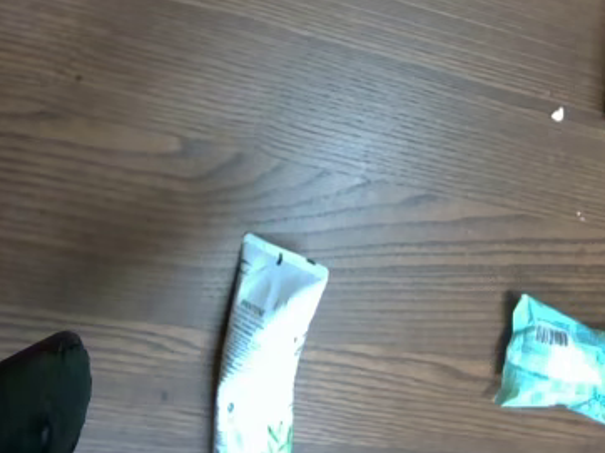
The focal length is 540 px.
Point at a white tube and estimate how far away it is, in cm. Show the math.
Pixel: (281, 278)
Endpoints: (225, 351), (297, 364)
Size in the image = √((297 - 225)² + (364 - 351)²) = 73 px
Real size ≈ 4.6 cm
Distance from the camera = focal length × real size / size in the image = 540 × 4.6 / 73 = 34.0 cm
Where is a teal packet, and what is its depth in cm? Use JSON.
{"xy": [574, 363], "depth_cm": 41.3}
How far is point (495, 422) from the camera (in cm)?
43.0
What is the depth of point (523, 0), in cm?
42.8
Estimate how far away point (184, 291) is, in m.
0.361
